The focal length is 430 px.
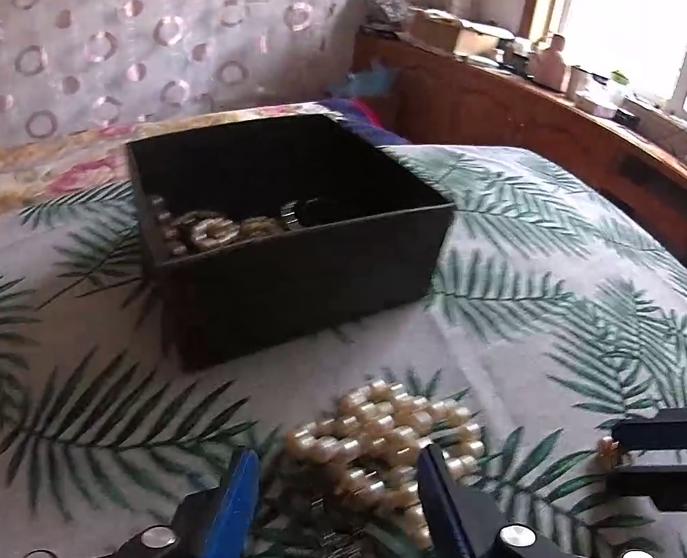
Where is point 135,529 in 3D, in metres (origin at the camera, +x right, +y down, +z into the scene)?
(-0.069, 0.079, 0.109)

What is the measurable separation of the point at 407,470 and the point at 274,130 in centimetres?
20.4

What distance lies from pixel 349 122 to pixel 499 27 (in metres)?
1.129

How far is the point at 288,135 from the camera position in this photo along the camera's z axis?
253 mm

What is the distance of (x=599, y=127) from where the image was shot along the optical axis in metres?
1.121

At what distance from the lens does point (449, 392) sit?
0.565 ft

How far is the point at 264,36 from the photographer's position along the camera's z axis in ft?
5.971

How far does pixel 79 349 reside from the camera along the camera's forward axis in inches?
6.49

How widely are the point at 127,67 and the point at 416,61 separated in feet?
4.250

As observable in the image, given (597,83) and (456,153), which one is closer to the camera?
(456,153)

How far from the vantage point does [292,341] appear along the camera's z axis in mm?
184

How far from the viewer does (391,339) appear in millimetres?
193

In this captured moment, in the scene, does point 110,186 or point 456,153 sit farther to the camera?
point 456,153

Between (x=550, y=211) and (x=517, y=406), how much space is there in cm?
22.9

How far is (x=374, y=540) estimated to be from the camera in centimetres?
11.9

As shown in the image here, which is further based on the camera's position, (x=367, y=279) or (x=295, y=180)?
(x=295, y=180)

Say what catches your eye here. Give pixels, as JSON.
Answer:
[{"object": "pearl necklace", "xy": [394, 439]}]

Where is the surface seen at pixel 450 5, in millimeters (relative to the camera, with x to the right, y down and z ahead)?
(524, -1395, 1765)
